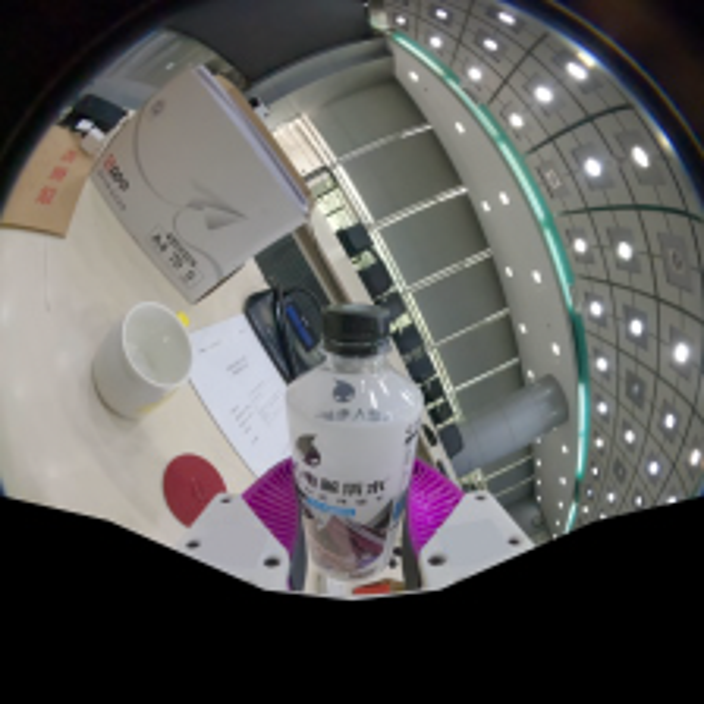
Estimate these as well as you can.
Prompt: Give the pixel coordinates of a white paper cup.
Response: [146, 353]

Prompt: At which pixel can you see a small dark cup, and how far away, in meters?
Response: I don't see the small dark cup anywhere in the frame.

Prompt: For my depth test, please say which of the cardboard box at [196, 174] and the surface at [491, 410] is the farther object. Use a full sentence.
Response: In this photo, of the cardboard box at [196, 174] and the surface at [491, 410], the more distant one is the surface at [491, 410].

Prompt: Tell me the distance from the viewpoint to the surface at [246, 331]. Tell me briefly.
Response: The surface at [246, 331] sits 0.48 metres from the camera.

Prompt: Find the depth of the surface at [570, 378]. Use a full sentence.
Response: From the lens, the surface at [570, 378] is about 3.30 metres away.

